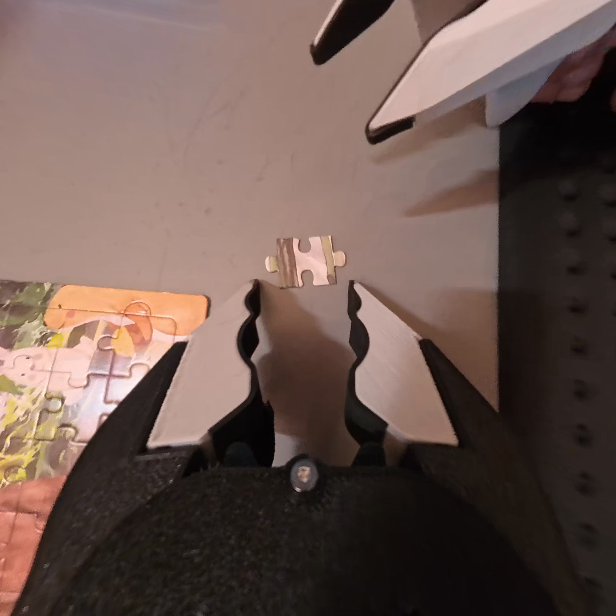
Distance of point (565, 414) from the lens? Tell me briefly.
Approximately 127 mm.
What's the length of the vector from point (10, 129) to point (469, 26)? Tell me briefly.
Roughly 260 mm.
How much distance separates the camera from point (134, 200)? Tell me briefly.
Maybe 162 mm.
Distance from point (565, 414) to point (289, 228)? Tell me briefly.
Approximately 175 mm.
